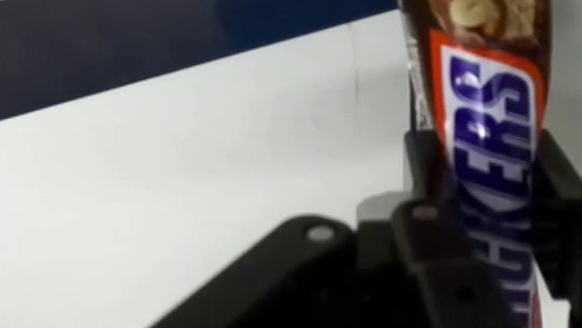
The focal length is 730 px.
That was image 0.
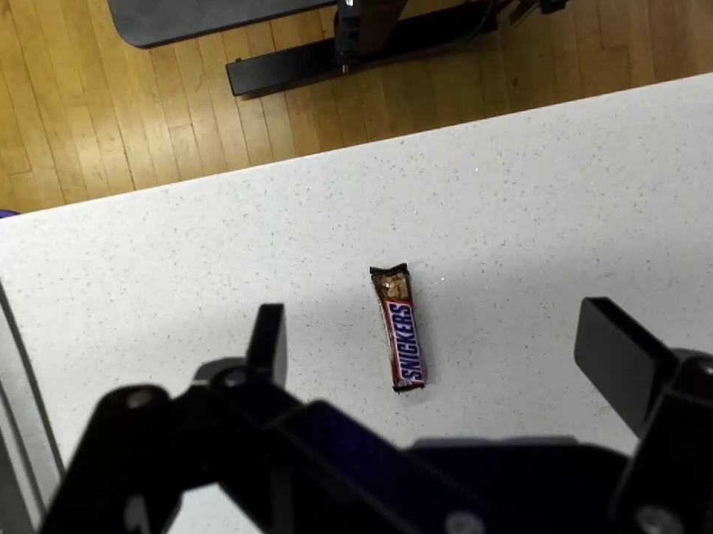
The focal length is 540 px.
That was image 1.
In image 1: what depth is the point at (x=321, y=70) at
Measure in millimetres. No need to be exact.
1206 millimetres
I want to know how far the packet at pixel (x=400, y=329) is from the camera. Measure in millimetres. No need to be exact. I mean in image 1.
483 millimetres
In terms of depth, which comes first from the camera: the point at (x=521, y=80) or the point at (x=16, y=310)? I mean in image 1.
the point at (x=16, y=310)
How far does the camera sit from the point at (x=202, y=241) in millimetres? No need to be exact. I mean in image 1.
480 millimetres
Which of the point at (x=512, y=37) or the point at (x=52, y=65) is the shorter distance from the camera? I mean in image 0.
the point at (x=512, y=37)
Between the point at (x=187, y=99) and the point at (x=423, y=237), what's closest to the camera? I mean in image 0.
the point at (x=423, y=237)
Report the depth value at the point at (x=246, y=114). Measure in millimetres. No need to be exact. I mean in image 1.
1283 millimetres
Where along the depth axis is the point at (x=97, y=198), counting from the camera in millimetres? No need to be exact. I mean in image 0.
253 millimetres
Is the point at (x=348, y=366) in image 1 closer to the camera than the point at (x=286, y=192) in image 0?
no
